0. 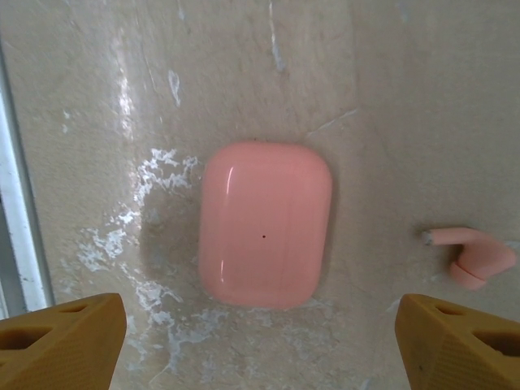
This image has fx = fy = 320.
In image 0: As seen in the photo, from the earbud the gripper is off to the left.
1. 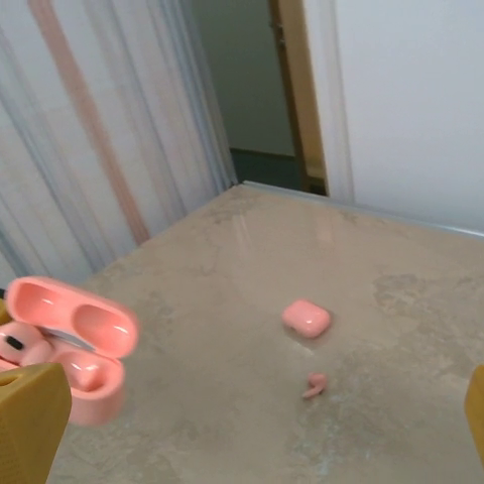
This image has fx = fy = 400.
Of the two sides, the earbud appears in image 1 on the left.
